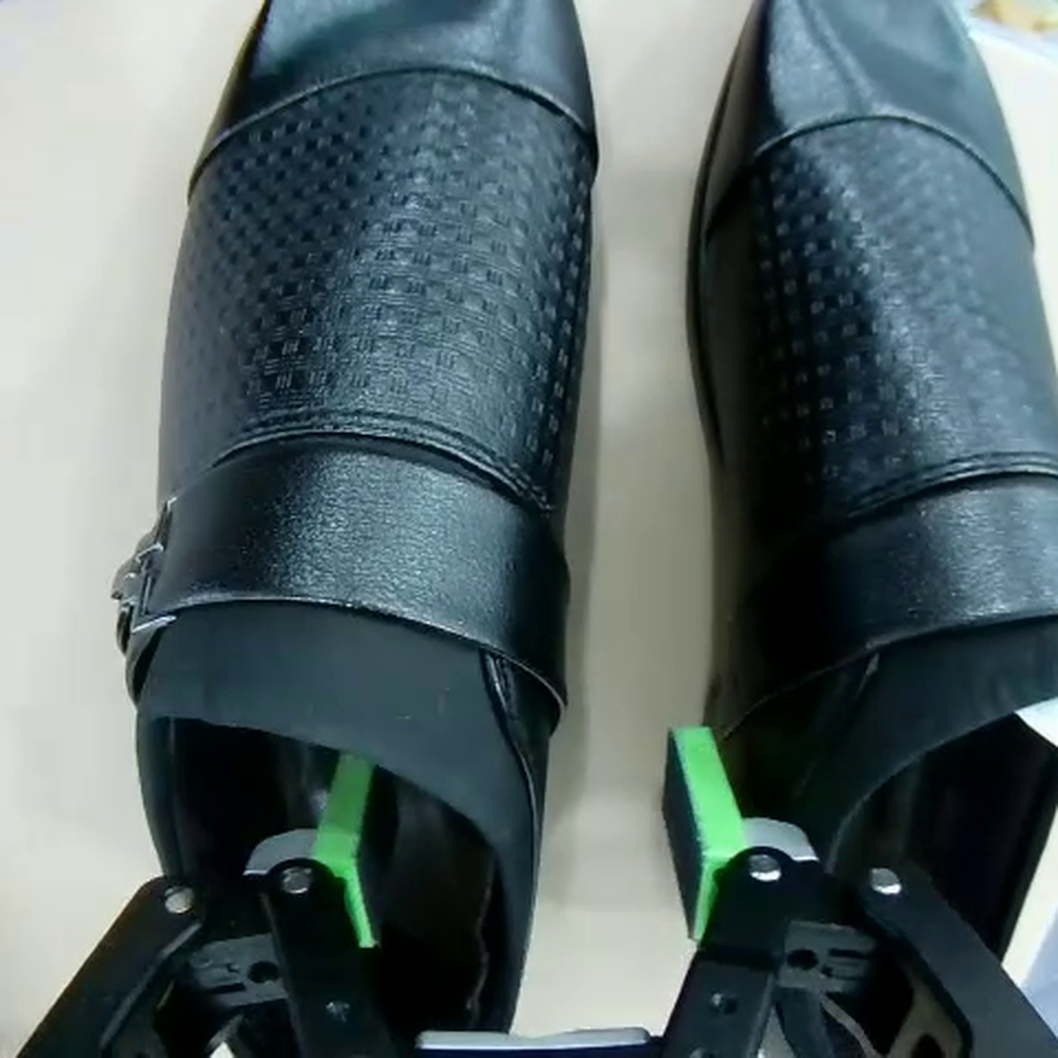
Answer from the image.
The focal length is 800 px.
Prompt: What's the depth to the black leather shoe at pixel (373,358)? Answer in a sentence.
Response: The distance from the camera to the black leather shoe at pixel (373,358) is 11.7 centimetres.

